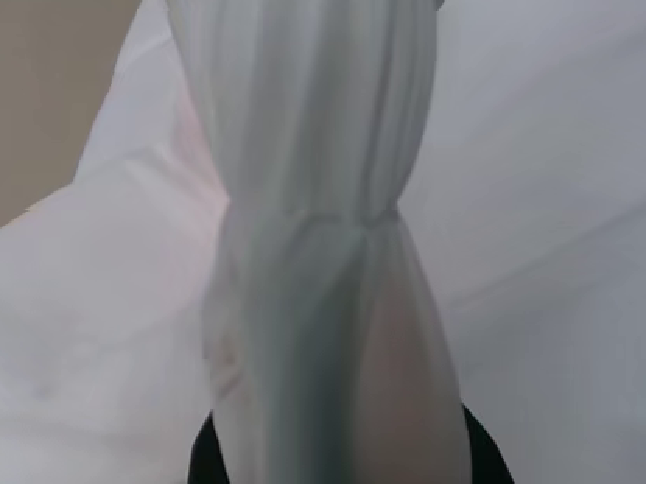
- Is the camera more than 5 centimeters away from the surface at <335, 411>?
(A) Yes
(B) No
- (A) Yes
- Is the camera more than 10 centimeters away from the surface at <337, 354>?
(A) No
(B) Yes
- (A) No
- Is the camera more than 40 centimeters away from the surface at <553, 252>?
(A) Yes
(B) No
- (B) No
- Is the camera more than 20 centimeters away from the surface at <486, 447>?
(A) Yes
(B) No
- (B) No
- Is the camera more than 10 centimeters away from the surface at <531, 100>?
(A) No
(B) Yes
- (B) Yes
